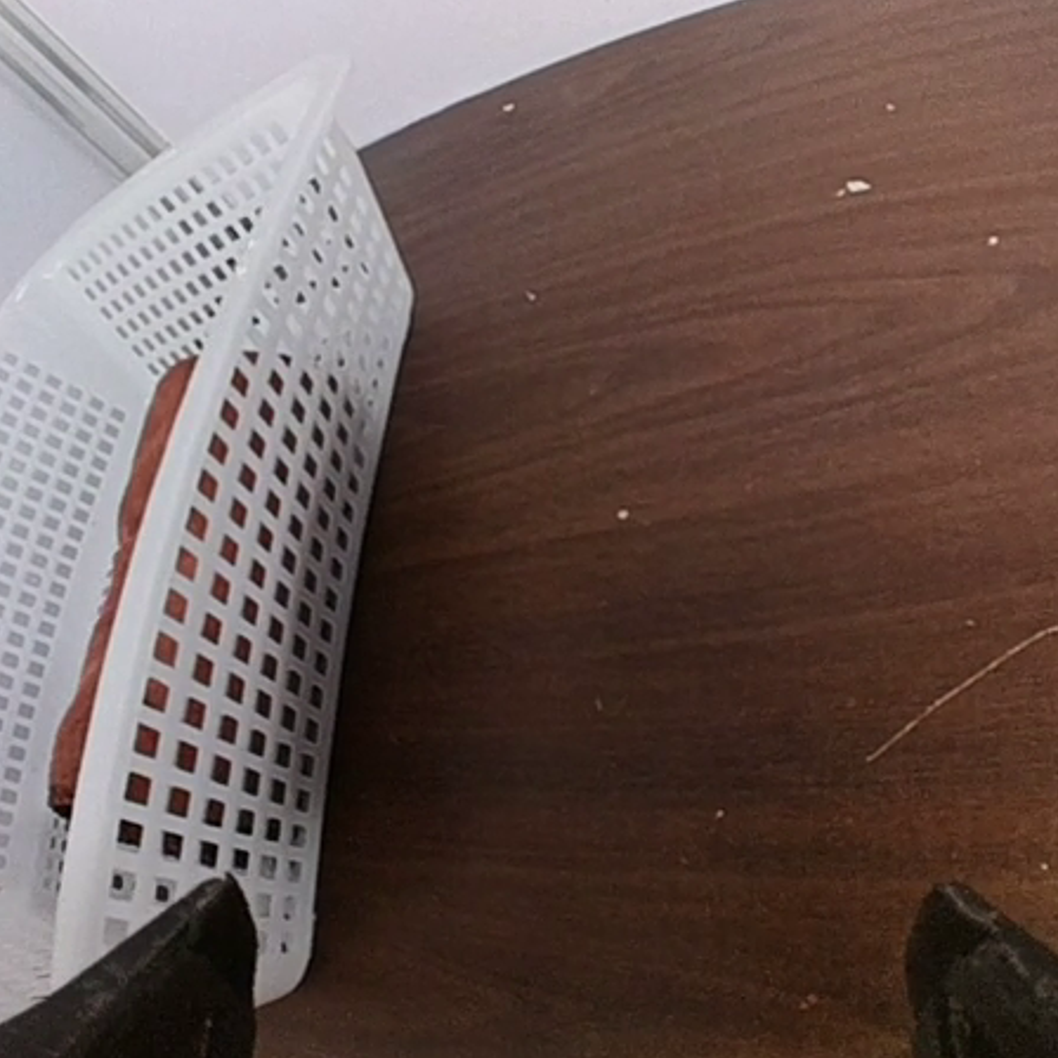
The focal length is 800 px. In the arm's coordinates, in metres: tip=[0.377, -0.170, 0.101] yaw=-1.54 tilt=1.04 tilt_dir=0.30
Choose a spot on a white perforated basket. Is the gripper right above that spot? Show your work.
White perforated basket: pixel (213, 742)
Where the gripper would land: (745, 949)
Gap right in the picture ≈ -0.107 m
Gap up in the picture ≈ 0.043 m
Picture right, in the arm's axes = (cos(yaw), sin(yaw)) = (cos(-1.54), sin(-1.54)) = (0.031, -1.000)
Picture up, in the arm's axes = (-sin(yaw), cos(yaw)) = (1.000, 0.031)
Move = gap right × picture right + gap up × picture up = -0.107 × (0.031, -1.000) + 0.043 × (1.000, 0.031) = (0.040, 0.108) m
Target = tip + move = (0.377, -0.170) + (0.040, 0.108) = (0.417, -0.062) m
Distance to move = √(0.040² + 0.108²) = 0.115 m
Lined up (within 0.02 m)? 0.115 ≥ 0.02, so no
